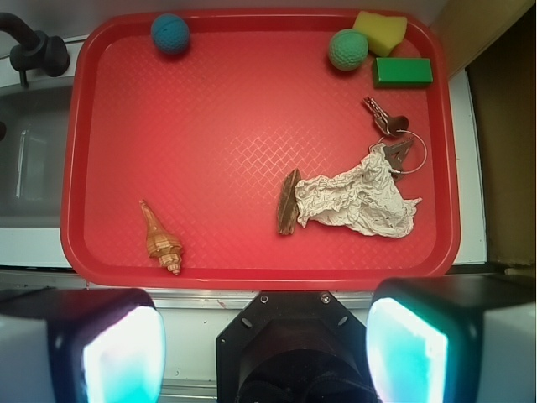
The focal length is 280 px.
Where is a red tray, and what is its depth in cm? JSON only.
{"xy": [85, 167], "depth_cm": 30.5}
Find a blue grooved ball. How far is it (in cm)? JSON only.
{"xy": [170, 33], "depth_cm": 29.3}
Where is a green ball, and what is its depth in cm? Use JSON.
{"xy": [347, 49], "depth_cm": 28.5}
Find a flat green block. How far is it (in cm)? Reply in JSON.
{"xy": [404, 72], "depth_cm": 29.4}
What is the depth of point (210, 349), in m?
0.287
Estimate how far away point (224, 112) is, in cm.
30.9
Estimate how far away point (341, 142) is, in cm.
30.0
